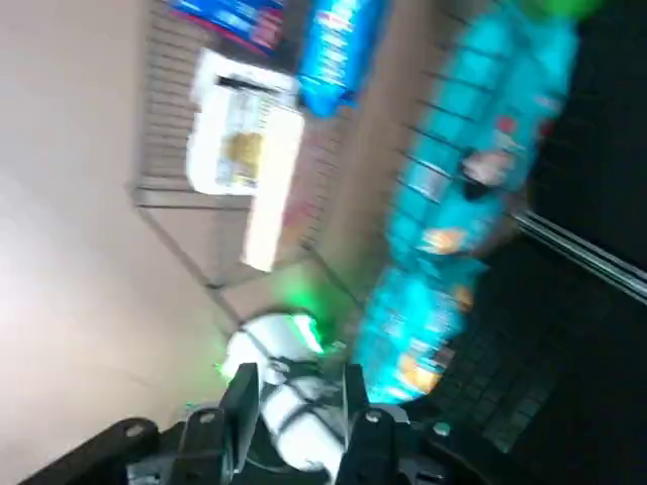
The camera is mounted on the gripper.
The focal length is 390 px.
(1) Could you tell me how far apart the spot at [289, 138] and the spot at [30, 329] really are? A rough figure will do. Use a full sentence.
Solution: The spot at [30, 329] lies at a distance from the spot at [289, 138] of about 46 cm.
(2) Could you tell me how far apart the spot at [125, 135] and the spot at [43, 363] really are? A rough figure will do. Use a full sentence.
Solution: The spot at [43, 363] lies at a distance from the spot at [125, 135] of about 36 cm.
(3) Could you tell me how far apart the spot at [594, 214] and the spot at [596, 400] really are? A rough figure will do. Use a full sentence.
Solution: The spot at [596, 400] lies at a distance from the spot at [594, 214] of about 35 cm.
